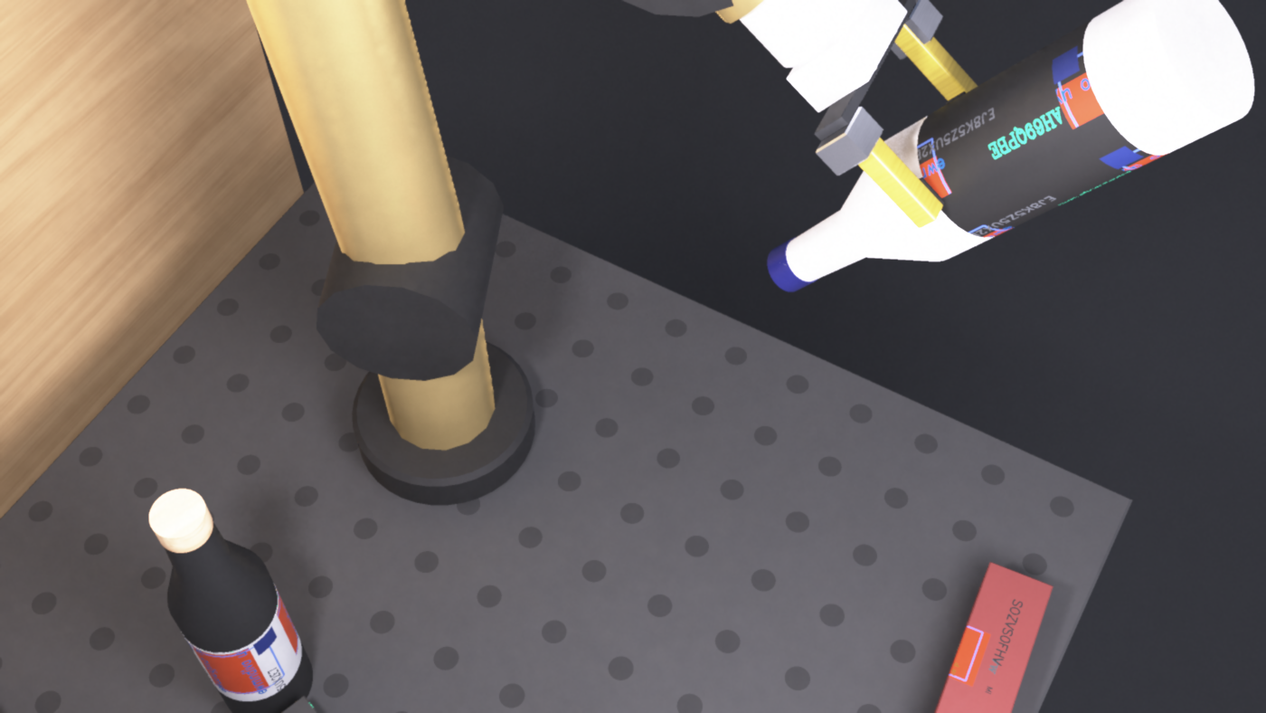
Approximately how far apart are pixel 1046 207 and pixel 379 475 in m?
0.514

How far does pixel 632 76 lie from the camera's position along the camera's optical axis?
237.6 centimetres

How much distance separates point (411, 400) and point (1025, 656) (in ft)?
1.429

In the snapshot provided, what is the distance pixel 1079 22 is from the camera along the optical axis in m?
2.440

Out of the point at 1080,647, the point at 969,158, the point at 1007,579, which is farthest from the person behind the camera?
the point at 1080,647

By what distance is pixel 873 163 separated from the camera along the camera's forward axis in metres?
0.762

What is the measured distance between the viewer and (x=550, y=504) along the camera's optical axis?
1.060 meters

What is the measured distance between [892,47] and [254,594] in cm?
48.0

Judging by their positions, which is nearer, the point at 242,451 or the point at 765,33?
the point at 765,33

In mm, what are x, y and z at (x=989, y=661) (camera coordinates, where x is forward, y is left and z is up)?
(949, -229, -196)

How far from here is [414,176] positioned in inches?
32.53

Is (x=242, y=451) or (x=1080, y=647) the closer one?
(x=242, y=451)

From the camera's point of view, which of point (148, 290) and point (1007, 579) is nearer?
point (1007, 579)

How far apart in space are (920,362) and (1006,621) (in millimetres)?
1112

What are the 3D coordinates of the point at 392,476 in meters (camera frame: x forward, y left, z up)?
(1.038, 0.169, -0.084)

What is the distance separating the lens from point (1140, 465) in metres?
1.956

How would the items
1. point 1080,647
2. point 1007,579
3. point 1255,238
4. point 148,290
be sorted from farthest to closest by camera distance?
1. point 1255,238
2. point 1080,647
3. point 148,290
4. point 1007,579

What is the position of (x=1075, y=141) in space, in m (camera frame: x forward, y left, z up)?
(0.720, -0.216, 0.105)

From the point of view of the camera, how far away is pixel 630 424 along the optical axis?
1.098m

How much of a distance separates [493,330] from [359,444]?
0.153 meters

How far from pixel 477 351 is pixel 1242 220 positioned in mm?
1585

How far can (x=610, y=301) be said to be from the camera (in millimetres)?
1163

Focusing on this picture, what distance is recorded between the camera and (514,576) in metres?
1.027
